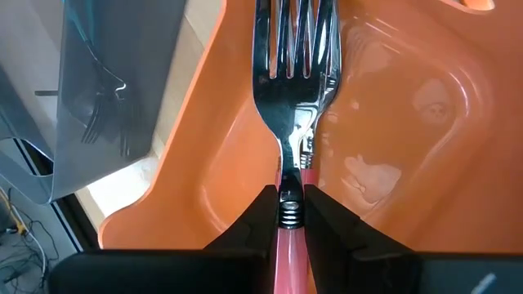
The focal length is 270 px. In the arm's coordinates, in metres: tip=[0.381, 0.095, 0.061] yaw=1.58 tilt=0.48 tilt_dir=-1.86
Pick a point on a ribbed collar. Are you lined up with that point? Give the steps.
Ribbed collar: at (288, 210)
Where the gripper would land: (324, 161)
Gap right in the image ≈ 0.005 m, ignoring height (the point only appears left of the landing spot because of the viewpoint)
Gap up in the image ≈ -0.001 m
Image right, in the arm's axes = (cos(yaw), sin(yaw)) = (cos(1.58), sin(1.58)) = (-0.009, 1.000)
Image up, in the arm's axes = (-sin(yaw), cos(yaw)) = (-1.000, -0.009)
Move = gap right × image right + gap up × image up = 0.005 × (-0.009, 1.000) + (-0.001) × (-1.000, -0.009) = (0.001, 0.005) m
Goal = tip + move = (0.381, 0.095) + (0.001, 0.005) = (0.382, 0.100) m
Distance to move = √(0.001² + 0.005²) = 0.005 m
Lined up (within 0.02 m)? 0.005 < 0.02, so yes
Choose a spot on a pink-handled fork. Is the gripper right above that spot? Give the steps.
Pink-handled fork: at (295, 90)
Where the gripper would land: (324, 161)
Gap right in the image ≈ 0.003 m
Gap up in the image ≈ 0.043 m
Image right, in the arm's axes = (cos(yaw), sin(yaw)) = (cos(1.58), sin(1.58)) = (-0.009, 1.000)
Image up, in the arm's axes = (-sin(yaw), cos(yaw)) = (-1.000, -0.009)
Move = gap right × image right + gap up × image up = 0.003 × (-0.009, 1.000) + 0.043 × (-1.000, -0.009) = (-0.043, 0.003) m
Goal = tip + move = (0.381, 0.095) + (-0.043, 0.003) = (0.338, 0.098) m
Distance to move = √((-0.043)² + 0.003²) = 0.043 m
Lined up (within 0.02 m)? 0.043 ≥ 0.02, so no
